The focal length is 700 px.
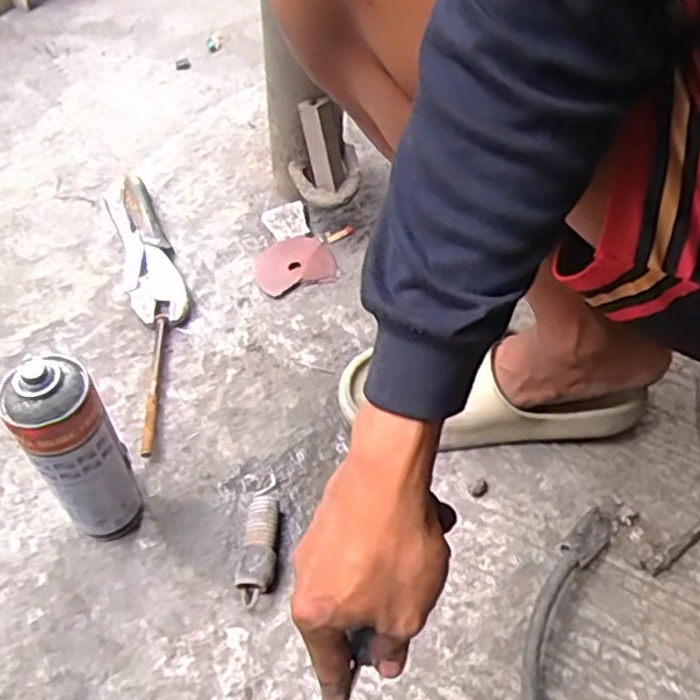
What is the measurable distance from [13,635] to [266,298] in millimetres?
405

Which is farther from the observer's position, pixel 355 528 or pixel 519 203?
pixel 355 528

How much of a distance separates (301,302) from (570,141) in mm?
525

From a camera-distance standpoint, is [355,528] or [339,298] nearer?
[355,528]

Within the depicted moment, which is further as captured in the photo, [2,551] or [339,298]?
[339,298]

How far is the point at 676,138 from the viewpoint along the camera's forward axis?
1.260 feet

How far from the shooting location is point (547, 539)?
0.639 metres

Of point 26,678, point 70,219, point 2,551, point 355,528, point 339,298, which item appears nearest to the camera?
point 355,528

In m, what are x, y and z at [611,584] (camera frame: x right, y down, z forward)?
(0.222, 0.198, 0.611)

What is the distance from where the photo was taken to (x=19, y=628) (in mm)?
601

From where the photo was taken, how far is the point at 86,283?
82.3cm

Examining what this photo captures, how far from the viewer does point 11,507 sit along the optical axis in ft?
2.188

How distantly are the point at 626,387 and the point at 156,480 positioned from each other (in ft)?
1.458

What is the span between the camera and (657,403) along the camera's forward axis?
721 millimetres

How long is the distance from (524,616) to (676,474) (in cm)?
20.9

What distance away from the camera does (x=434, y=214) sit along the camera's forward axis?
314mm

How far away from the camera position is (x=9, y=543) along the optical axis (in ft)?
2.119

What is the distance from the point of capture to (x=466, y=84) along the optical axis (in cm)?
29.3

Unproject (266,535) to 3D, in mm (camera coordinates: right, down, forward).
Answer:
(-73, 160, 618)

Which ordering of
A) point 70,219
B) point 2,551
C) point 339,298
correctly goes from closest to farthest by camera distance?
point 2,551
point 339,298
point 70,219

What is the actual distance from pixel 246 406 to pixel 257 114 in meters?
0.481

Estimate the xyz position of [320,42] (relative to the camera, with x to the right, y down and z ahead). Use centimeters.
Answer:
(-1.7, -17.8, 39.9)

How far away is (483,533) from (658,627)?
0.511ft
